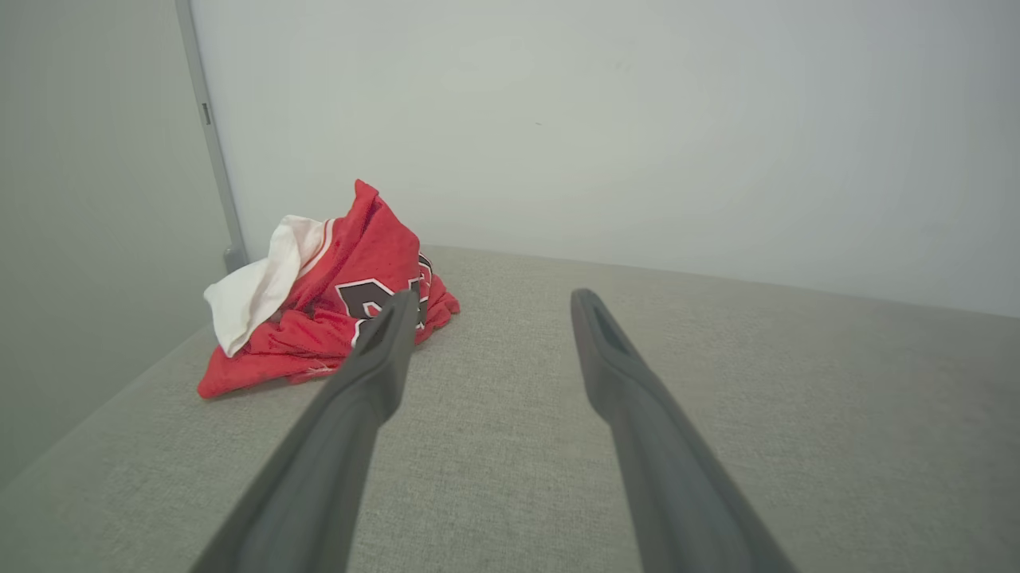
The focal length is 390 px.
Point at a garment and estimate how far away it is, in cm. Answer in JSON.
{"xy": [366, 263], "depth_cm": 29.2}
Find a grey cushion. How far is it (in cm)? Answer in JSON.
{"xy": [848, 395], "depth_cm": 29.8}
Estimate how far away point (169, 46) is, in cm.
59.0
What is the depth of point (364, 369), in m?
0.08
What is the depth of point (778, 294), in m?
0.46
